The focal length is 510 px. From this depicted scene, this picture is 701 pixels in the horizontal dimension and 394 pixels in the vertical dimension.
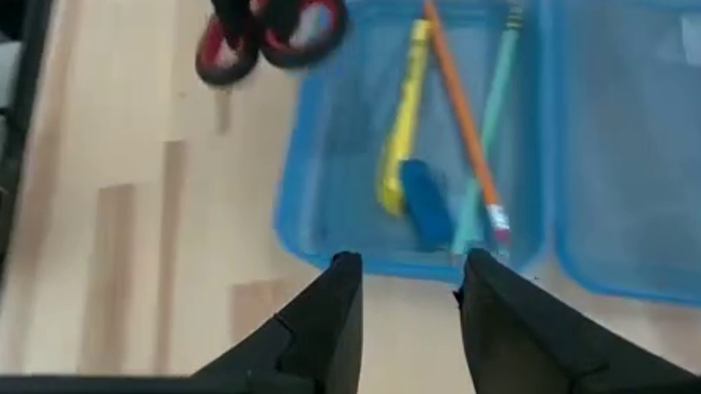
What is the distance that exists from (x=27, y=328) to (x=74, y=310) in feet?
0.09

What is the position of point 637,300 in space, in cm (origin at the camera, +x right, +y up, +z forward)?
(15.0, -5.4, 26.3)

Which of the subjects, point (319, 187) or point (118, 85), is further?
point (118, 85)

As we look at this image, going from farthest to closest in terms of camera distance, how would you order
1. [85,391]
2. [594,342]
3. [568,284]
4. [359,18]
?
1. [359,18]
2. [568,284]
3. [594,342]
4. [85,391]

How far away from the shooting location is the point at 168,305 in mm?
291

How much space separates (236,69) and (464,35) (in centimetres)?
18.6

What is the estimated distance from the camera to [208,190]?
1.045 ft

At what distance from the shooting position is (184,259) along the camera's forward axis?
302mm

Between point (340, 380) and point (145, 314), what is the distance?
0.25 m

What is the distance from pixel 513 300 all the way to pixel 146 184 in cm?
29.1

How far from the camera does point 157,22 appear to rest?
0.38 metres

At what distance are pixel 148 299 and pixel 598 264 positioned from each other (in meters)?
0.25

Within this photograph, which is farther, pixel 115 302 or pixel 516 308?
pixel 115 302

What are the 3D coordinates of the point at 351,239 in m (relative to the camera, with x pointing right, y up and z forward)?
(0.001, -0.024, 0.294)

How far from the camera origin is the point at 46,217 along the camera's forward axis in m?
0.32

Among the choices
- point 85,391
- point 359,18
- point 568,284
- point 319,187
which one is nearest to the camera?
point 85,391

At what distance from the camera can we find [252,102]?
34.1 centimetres

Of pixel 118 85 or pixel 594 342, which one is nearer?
pixel 594 342

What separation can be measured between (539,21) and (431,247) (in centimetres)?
15.3

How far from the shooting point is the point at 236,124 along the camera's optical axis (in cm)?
33.6

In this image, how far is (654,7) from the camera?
13.07 inches

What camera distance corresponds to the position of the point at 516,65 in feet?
1.07

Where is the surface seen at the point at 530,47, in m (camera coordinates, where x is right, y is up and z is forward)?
(0.116, 0.096, 0.323)
